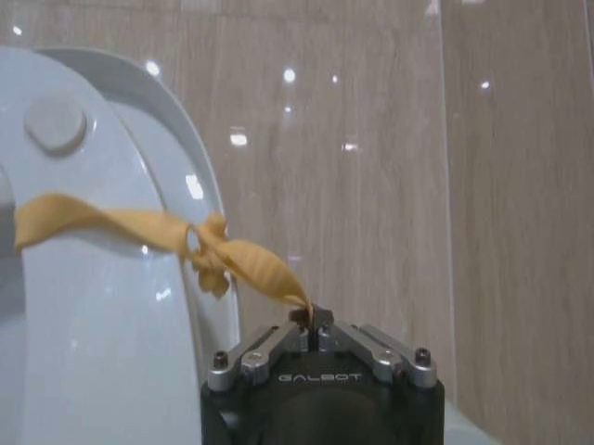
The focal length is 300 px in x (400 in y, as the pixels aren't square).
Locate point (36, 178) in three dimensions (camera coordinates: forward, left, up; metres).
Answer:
(0.187, 0.168, 0.022)

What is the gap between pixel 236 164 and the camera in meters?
0.500

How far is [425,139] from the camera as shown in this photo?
0.504 meters

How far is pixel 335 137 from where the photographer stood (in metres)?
0.508

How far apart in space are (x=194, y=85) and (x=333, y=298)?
0.366m

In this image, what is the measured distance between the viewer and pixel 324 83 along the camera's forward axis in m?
0.527

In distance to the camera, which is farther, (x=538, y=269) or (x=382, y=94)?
(x=382, y=94)

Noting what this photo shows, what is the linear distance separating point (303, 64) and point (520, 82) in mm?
329

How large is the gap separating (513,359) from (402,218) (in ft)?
0.680

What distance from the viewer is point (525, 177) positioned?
1.250 feet

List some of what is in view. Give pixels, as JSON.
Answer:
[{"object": "lid", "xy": [152, 106]}]

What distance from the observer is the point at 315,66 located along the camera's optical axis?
1.752 feet

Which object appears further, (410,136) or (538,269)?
(410,136)

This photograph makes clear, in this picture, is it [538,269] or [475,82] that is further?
[475,82]

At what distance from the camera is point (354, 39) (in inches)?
21.39

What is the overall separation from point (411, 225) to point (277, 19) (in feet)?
1.213

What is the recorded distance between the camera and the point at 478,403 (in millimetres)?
423

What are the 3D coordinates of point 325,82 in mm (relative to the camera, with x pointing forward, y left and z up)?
(528, -43, 189)
